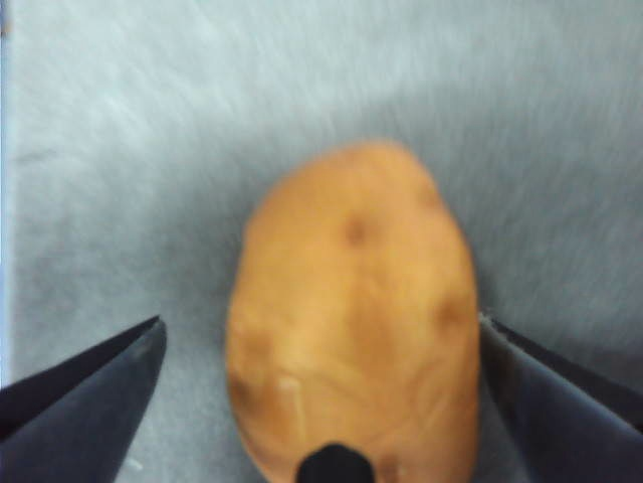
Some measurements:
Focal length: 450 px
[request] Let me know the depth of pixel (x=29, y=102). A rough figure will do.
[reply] The depth is 20 cm.
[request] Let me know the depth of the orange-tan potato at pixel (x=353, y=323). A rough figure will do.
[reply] The depth is 9 cm.
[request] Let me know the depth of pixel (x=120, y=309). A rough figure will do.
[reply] The depth is 16 cm.
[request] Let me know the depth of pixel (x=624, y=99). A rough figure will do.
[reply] The depth is 16 cm.
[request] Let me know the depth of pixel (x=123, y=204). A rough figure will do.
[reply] The depth is 17 cm.
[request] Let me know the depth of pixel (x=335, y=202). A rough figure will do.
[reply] The depth is 10 cm.
